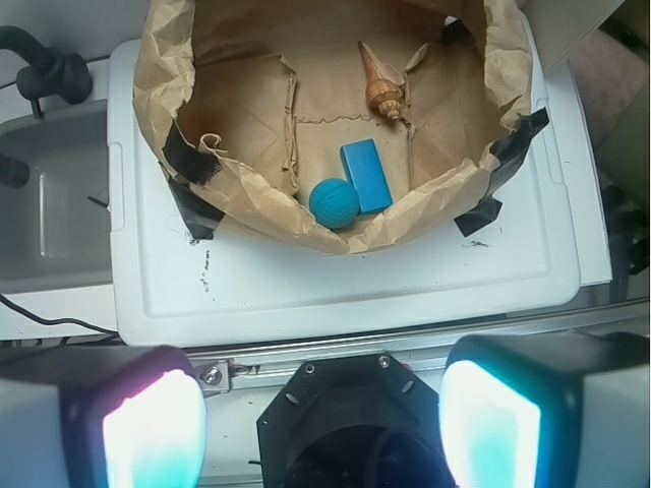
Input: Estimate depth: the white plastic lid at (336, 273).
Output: 28.8 cm
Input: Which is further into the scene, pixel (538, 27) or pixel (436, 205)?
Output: pixel (538, 27)
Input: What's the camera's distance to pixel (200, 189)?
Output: 18.4 cm
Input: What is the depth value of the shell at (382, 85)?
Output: 27.2 cm
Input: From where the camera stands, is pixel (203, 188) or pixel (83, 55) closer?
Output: pixel (203, 188)
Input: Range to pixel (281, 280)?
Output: 28.9 cm
